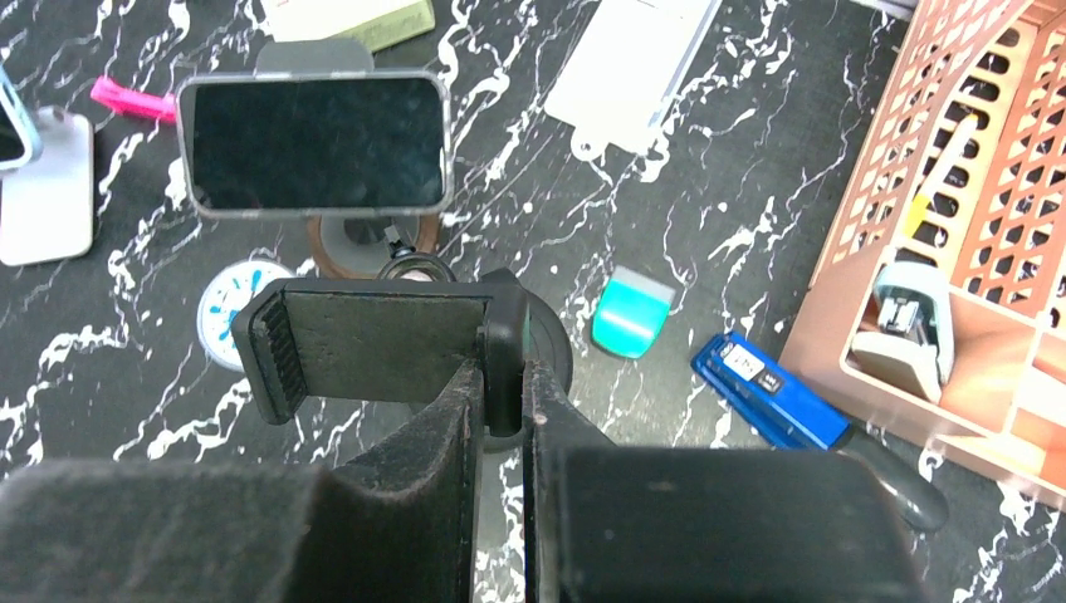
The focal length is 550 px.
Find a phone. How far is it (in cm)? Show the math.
Position in the image: (304, 143)
Edges: (182, 148), (449, 142)
Apparent size = √((449 - 182)² + (148 - 142)²) = 267 px
Real size ≈ 15.0 cm
Depth = focal length · real size / apparent size = 550 · 15.0 / 267 = 30.9 cm
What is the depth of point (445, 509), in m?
0.077
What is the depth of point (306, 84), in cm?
28.9
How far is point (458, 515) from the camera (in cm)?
9.0
